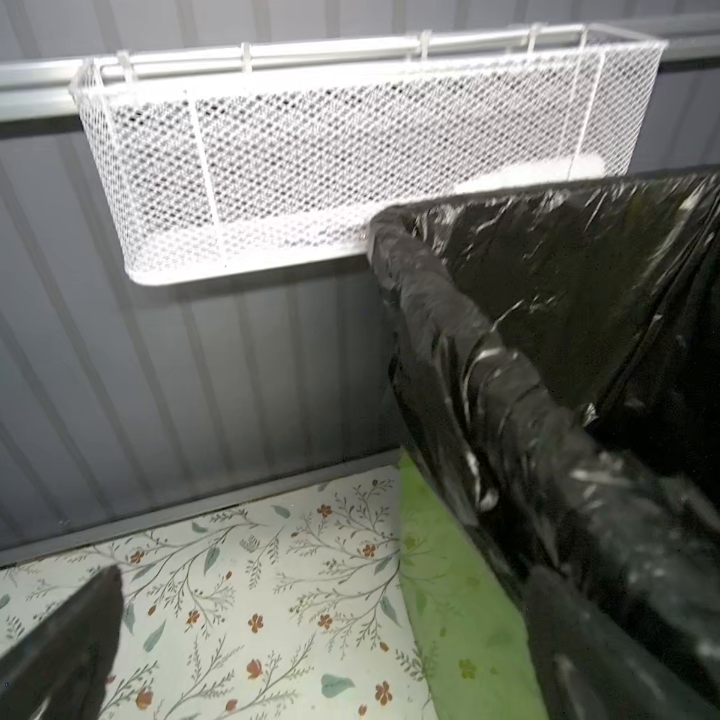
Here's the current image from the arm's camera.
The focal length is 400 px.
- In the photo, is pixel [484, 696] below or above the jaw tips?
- Below
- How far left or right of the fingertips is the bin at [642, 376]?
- Right by 292 mm
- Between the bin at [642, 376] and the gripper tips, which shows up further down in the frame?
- The gripper tips
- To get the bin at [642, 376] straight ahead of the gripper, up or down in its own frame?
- Down
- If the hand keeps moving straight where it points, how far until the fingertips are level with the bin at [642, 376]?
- Approx. 253 mm
